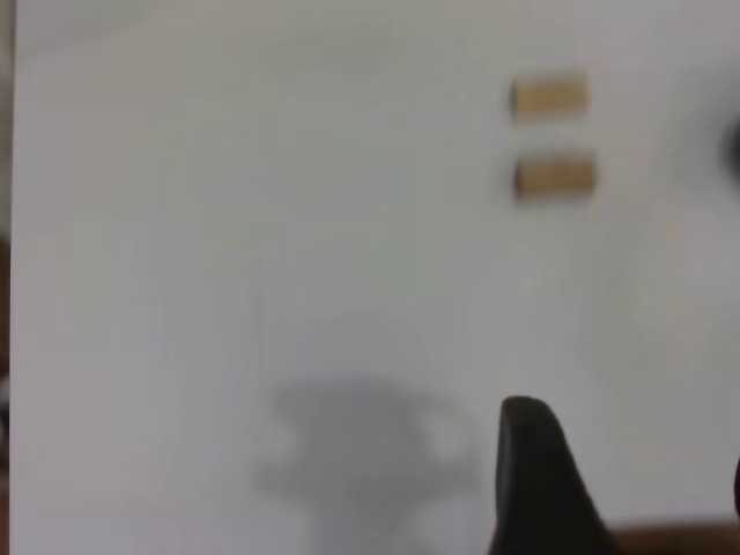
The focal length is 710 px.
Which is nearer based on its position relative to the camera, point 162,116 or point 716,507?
point 716,507

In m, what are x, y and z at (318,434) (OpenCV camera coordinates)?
(-0.048, 0.121, 0.578)

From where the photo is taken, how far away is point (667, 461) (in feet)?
1.825

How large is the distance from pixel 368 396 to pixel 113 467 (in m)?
0.216

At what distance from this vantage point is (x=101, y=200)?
63.1 cm

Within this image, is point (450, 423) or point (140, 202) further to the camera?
point (140, 202)

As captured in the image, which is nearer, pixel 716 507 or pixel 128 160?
pixel 716 507

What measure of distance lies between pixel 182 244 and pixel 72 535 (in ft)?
0.830

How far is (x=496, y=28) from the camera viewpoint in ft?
2.094

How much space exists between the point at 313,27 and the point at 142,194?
216mm

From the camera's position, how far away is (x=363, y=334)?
59.1 cm

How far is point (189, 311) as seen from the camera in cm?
60.5

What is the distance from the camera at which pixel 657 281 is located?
584 millimetres

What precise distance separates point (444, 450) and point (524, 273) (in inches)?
6.31

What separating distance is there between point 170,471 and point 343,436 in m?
0.144

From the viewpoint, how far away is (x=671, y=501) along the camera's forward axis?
0.551 m

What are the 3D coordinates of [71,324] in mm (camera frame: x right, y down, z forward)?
(-262, 33, 611)

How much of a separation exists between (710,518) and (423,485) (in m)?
0.219

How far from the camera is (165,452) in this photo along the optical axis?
584mm

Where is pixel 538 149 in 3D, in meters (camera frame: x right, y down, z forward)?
(0.138, -0.117, 0.613)

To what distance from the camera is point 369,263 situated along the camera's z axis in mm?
603
